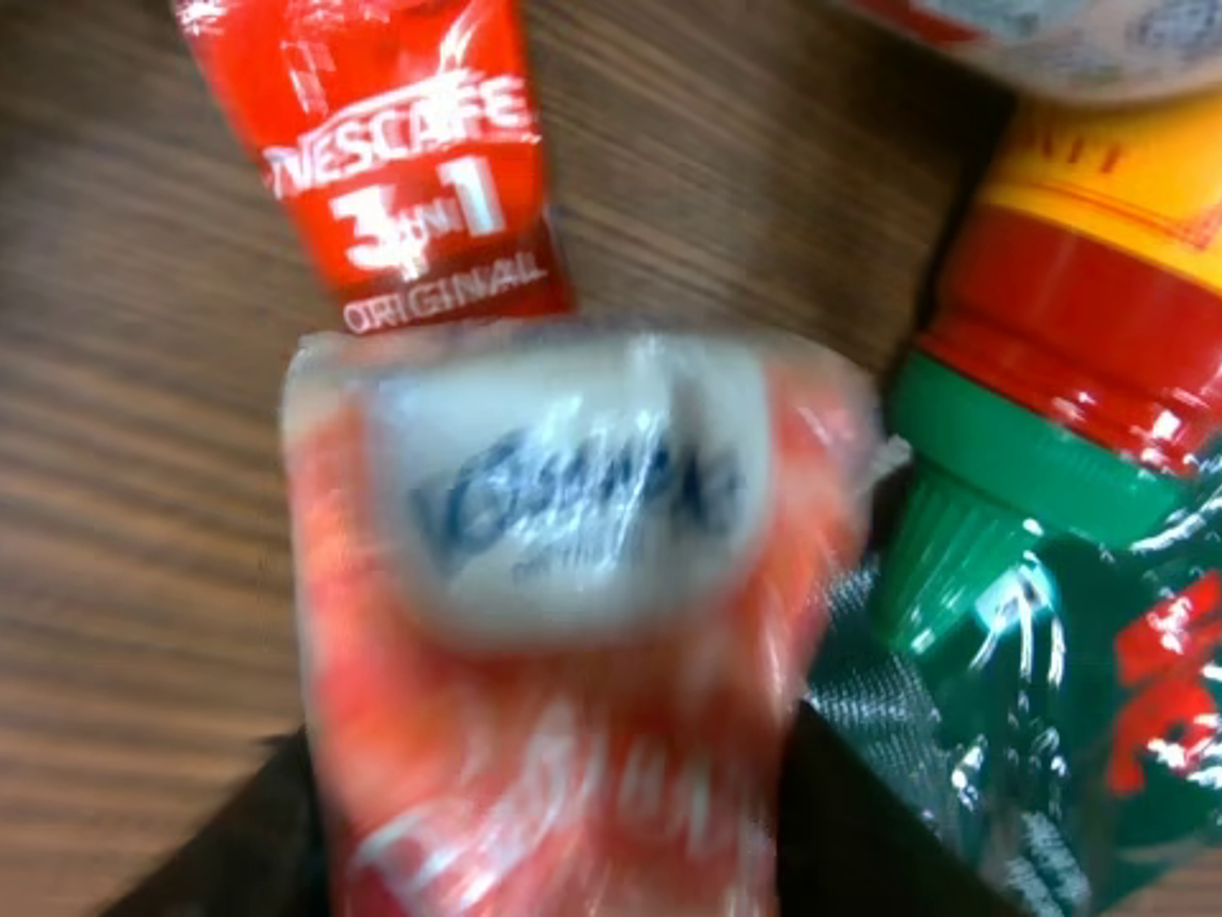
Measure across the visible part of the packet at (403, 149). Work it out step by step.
Actual size ≈ 3.1 cm
Endpoints: (262, 175), (538, 126)
Apparent size = √((538 − 262)² + (175 − 126)²) = 280 px
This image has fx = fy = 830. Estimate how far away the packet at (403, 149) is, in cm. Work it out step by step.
Depth = focal length × actual size / apparent size = 830 × 3.1 / 280 = 9.2 cm
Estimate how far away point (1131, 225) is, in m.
0.094
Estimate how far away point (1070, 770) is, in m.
0.176
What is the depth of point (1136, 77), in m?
0.079
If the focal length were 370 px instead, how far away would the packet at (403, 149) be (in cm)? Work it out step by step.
Depth = focal length × actual size / apparent size = 370 × 3.1 / 280 = 4.1 cm
